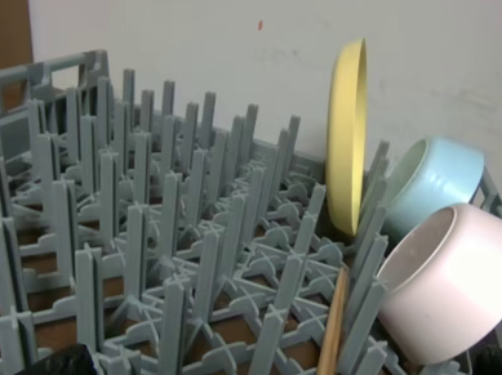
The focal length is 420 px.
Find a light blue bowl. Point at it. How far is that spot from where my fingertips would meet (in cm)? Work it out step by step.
Where the fingertips would meet: at (274, 370), depth: about 9.5 cm
Light blue bowl: at (434, 181), depth: about 36.4 cm
Ahead = object depth - fingertip depth = 36.4 - 9.5 = 26.9 cm
Right of the fingertips: about 13.7 cm
Down from the fingertips: about -7.0 cm
Straight-line distance = sqrt(ahead^2 + right^2 + down^2) = sqrt(26.9^2 + 13.7^2 + (-7.0)^2) = 31.0 cm
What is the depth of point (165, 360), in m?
0.247
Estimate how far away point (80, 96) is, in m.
0.506
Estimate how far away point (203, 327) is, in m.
0.296
